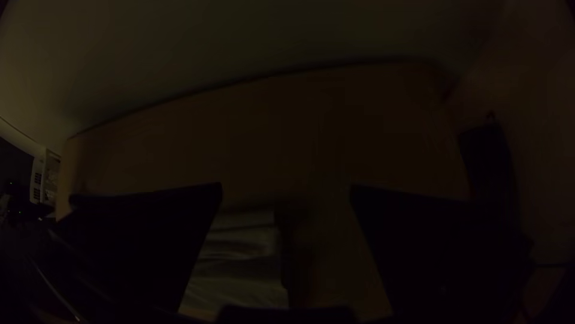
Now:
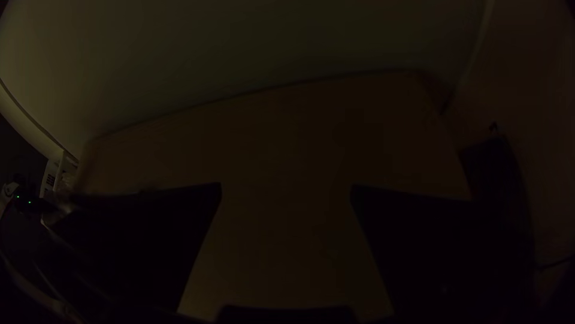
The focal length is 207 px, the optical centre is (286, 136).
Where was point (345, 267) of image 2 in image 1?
[339, 292]
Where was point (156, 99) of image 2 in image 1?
[126, 93]
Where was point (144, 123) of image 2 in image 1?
[117, 120]
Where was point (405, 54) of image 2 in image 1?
[414, 41]
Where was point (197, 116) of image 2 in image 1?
[170, 112]
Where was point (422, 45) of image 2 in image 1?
[435, 33]
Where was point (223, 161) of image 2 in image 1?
[201, 172]
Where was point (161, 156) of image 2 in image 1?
[135, 162]
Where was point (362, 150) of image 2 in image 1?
[363, 163]
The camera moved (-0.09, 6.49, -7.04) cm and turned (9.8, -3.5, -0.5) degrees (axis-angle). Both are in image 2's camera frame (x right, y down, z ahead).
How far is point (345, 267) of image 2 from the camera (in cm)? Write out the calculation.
Match in image 1: (339, 292)
Lens distortion: too large to triangulate
Estimated depth ≈ 24.6 cm
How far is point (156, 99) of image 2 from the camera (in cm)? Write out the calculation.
Match in image 1: (126, 93)
Lens distortion: too large to triangulate
Estimated depth ≈ 47.8 cm
